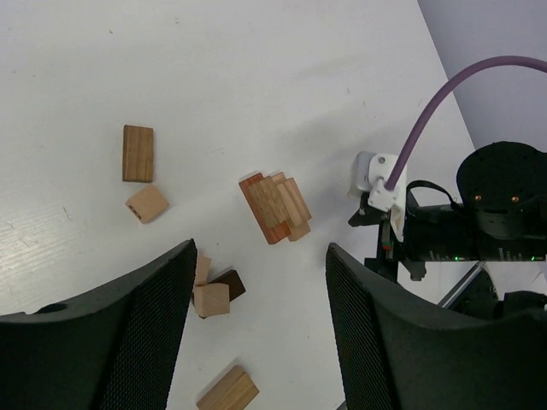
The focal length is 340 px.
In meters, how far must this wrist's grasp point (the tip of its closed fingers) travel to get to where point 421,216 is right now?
0.234

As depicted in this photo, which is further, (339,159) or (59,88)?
(339,159)

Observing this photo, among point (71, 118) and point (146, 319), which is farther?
point (71, 118)

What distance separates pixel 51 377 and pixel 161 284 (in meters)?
0.049

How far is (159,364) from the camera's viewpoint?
0.346 ft

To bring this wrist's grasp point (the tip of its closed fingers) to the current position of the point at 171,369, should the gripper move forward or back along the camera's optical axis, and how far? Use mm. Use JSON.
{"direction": "back", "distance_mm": 31}

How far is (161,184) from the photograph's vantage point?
0.378 m

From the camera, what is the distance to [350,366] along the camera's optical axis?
0.101 meters

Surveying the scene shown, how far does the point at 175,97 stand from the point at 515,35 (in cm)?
62.6

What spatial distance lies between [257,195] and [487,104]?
0.584 metres

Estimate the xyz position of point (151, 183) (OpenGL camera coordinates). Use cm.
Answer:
(-13.5, 2.7, -37.3)

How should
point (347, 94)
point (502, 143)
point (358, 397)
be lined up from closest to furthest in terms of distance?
point (358, 397), point (502, 143), point (347, 94)

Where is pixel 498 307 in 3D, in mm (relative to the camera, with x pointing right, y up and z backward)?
(380, -169, -555)

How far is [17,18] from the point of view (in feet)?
1.083

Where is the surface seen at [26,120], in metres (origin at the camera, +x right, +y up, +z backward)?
(-0.240, 0.085, -0.322)

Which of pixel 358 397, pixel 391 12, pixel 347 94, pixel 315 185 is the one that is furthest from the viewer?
pixel 391 12

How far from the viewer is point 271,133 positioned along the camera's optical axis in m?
0.459

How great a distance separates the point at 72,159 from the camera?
337mm

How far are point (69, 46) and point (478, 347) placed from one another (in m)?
0.432

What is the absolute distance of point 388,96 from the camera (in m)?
0.588

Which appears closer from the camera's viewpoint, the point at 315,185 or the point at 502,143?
the point at 502,143

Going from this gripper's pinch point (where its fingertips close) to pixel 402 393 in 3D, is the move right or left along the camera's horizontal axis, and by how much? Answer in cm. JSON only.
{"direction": "right", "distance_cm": 3.2}

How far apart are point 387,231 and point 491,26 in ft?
1.880

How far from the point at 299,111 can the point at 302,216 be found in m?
0.161

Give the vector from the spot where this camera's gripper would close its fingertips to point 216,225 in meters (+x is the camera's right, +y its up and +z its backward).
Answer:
(-0.061, -0.005, -0.255)

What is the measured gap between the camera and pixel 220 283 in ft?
1.262

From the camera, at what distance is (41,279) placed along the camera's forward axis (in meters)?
0.312
